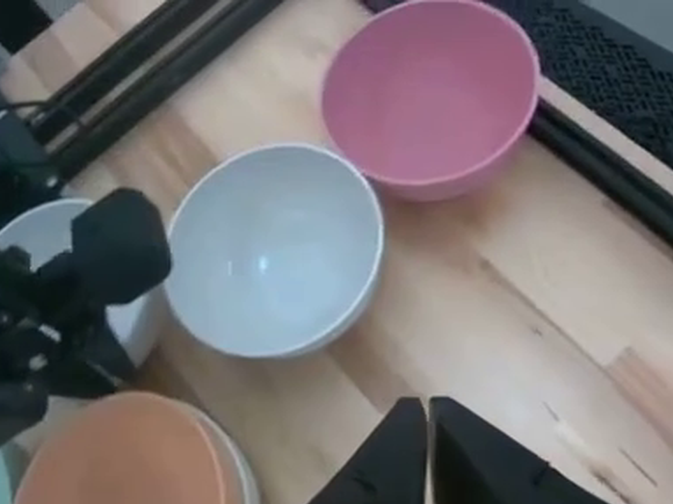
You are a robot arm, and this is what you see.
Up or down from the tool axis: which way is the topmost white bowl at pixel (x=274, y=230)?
down
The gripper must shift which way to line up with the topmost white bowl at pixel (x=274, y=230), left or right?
left
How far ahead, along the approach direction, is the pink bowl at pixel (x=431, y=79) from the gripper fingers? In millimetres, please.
383
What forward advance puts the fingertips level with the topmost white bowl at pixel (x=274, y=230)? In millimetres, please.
330
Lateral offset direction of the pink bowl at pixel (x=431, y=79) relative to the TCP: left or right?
right
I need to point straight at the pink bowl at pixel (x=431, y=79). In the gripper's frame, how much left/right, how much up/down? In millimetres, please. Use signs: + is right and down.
(37, -74)
